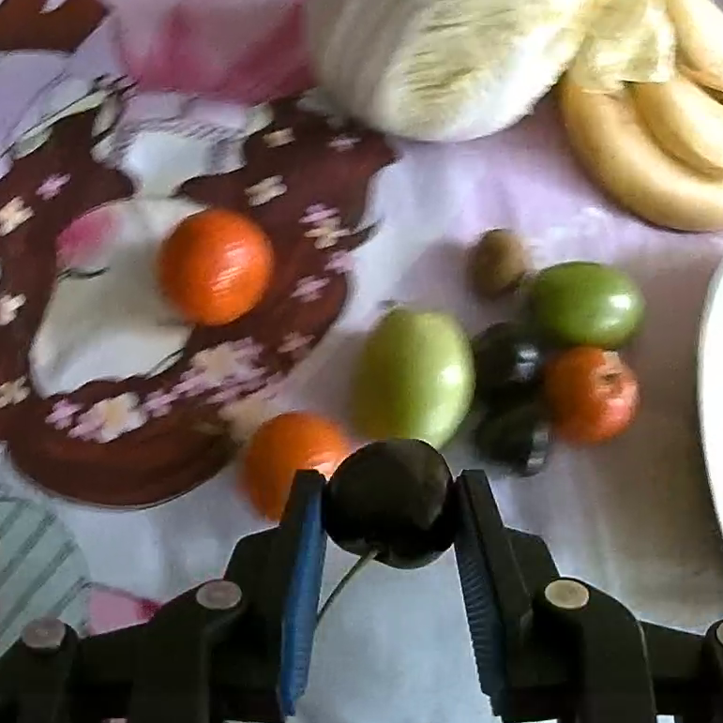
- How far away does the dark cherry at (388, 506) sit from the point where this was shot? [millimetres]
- 112 mm
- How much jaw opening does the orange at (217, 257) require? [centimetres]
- 4.1 cm
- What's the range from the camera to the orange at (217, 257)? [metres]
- 0.189 m
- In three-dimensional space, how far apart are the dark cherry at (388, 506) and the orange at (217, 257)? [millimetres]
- 114 mm
